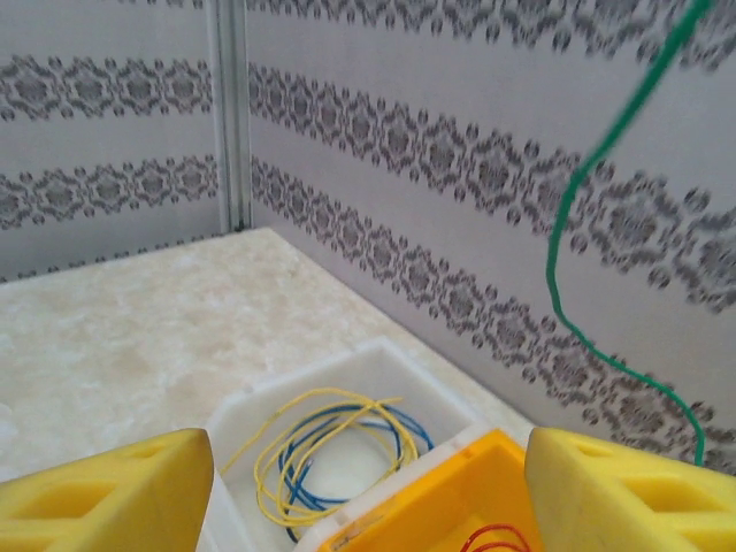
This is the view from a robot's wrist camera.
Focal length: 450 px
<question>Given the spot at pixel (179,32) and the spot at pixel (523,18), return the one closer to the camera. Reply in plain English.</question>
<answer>Of the two, the spot at pixel (179,32) and the spot at pixel (523,18), the one nearest the camera is the spot at pixel (523,18).</answer>
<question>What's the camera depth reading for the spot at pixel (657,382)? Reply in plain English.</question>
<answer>In camera coordinates, the spot at pixel (657,382) has a depth of 32.7 cm.</answer>
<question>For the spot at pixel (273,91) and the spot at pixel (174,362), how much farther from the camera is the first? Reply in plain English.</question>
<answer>The depth of the spot at pixel (273,91) exceeds that of the spot at pixel (174,362) by 17.0 cm.</answer>
